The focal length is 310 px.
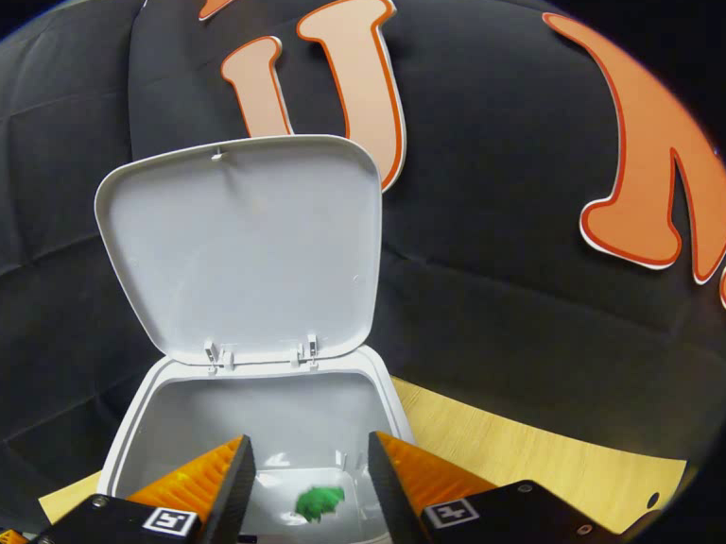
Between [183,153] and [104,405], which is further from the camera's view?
[104,405]

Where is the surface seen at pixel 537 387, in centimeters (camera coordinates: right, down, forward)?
(34.8, 22.0, 49.1)

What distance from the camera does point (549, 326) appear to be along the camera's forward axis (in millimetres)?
454

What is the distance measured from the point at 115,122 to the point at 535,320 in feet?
3.023

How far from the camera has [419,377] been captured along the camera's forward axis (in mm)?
615

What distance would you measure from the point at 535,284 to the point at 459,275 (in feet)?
0.447

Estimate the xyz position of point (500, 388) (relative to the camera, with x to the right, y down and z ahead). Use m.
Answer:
(0.287, 0.240, 0.540)

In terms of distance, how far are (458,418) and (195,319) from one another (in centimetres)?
48.9

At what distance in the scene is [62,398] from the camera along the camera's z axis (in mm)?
467

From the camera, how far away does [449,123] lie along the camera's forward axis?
1.346 ft

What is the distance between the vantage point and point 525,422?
0.495 m

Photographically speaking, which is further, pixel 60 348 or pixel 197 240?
pixel 60 348

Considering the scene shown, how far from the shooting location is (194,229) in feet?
0.578

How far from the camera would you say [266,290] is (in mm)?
206

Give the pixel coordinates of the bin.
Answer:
(137, 430)

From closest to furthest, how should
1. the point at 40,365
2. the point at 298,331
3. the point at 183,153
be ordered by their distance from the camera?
1. the point at 183,153
2. the point at 298,331
3. the point at 40,365

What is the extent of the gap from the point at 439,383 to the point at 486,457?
8.91 inches

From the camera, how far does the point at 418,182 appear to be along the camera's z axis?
0.473 metres
